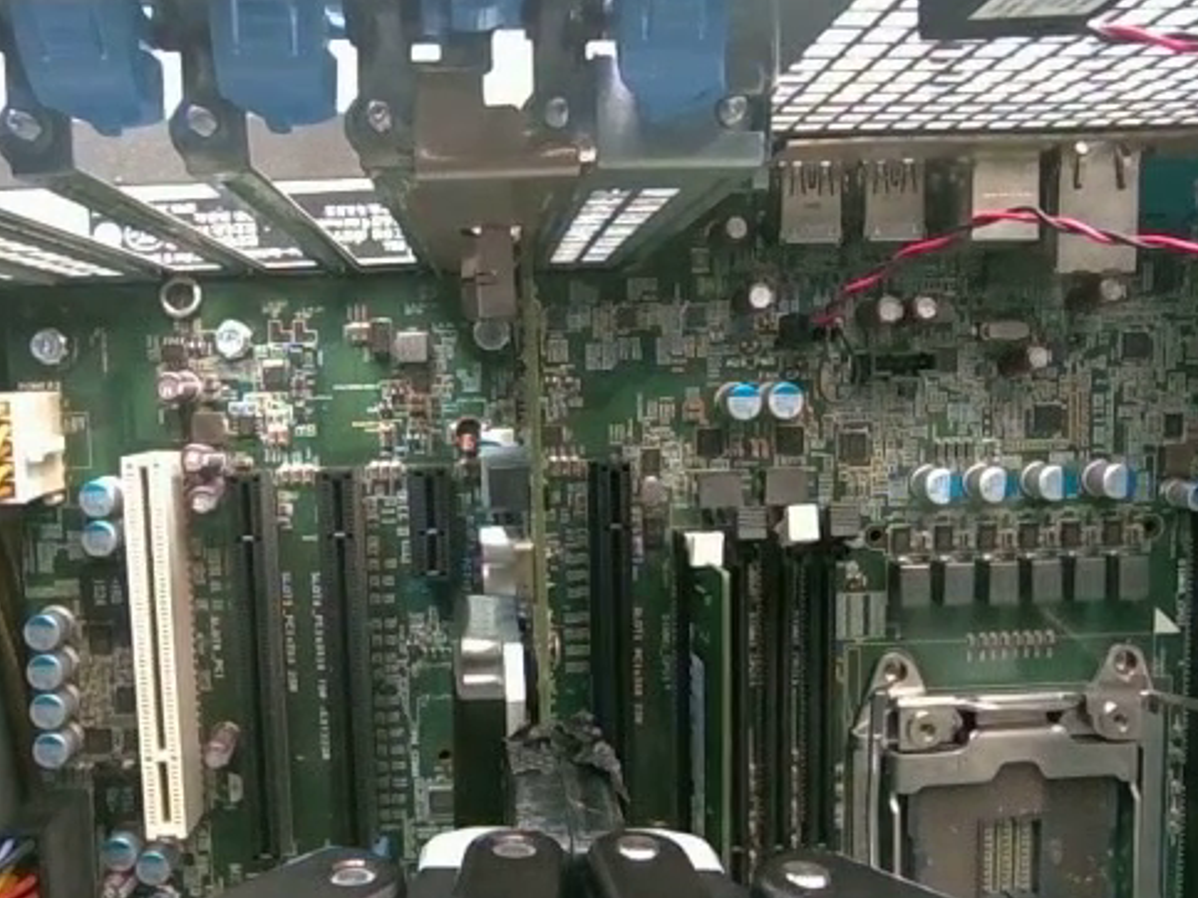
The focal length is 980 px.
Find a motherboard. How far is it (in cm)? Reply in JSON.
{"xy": [849, 569], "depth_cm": 22.9}
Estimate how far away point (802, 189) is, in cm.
20.6
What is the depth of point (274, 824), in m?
0.230
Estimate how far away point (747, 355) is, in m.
0.224
